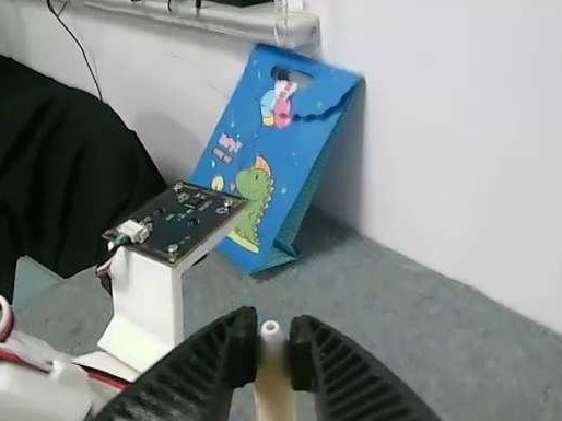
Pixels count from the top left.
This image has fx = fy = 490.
1. what is the distance from camera to pixel <413, 23> minus the distance to the cream-coloured pen at <274, 414>
a) 14.4 inches
b) 26.5 inches
c) 48.9 inches
a
2. What's the range from the camera to the blue gift bag at <272, 162>?
a) 13.9 inches
b) 24.8 inches
b
3. Report the depth value at pixel <285, 379>.
a) 11.1 inches
b) 7.5 inches
c) 16.6 inches
d) 5.0 inches
d
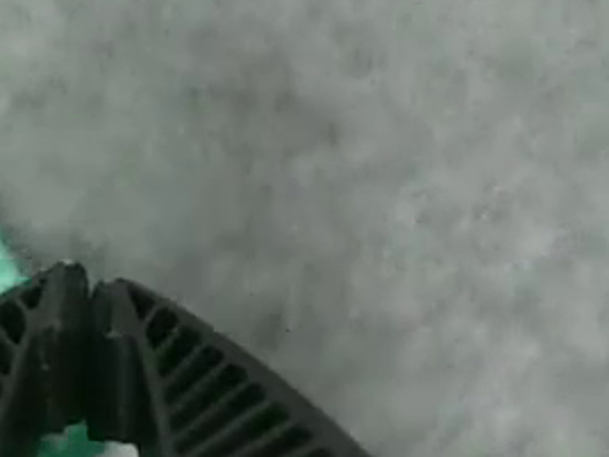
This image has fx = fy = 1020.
4. What's the range from the camera to pixel <451, 364>?
a) 12.1 inches
b) 6.9 inches
b
5. Report the depth value at pixel <457, 437>.
a) 6.8 inches
b) 4.7 inches
a
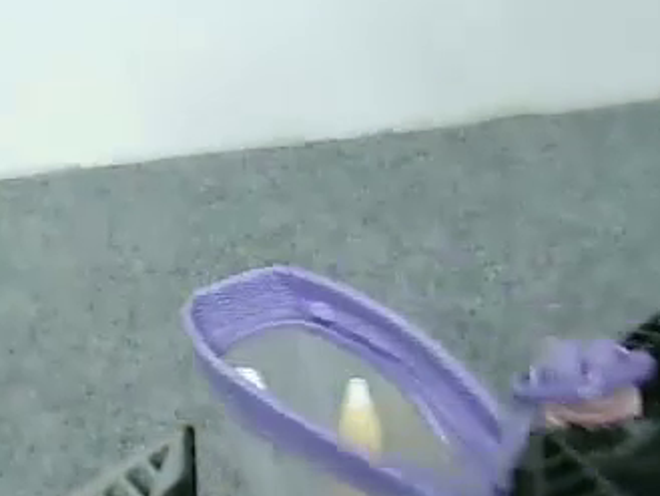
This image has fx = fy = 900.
6. What's the range from the camera to pixel <564, 189>?
a) 45.8 inches
b) 23.7 inches
c) 12.2 inches
d) 88.7 inches
b
7. Report the depth value at pixel <584, 117>.
a) 26.3 inches
b) 15.6 inches
c) 74.6 inches
d) 44.3 inches
a
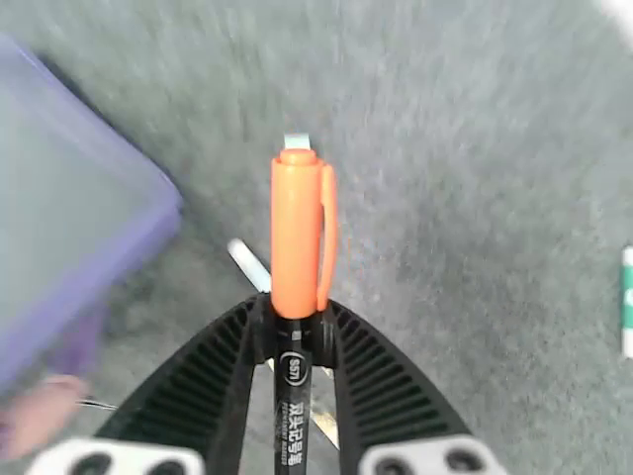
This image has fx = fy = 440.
8. What's the range from the camera to pixel <337, 54>?
a) 6.2 inches
b) 3.2 inches
c) 12.0 inches
c
9. Report the depth value at pixel <490, 409>.
a) 18.2 inches
b) 8.9 inches
c) 12.7 inches
c
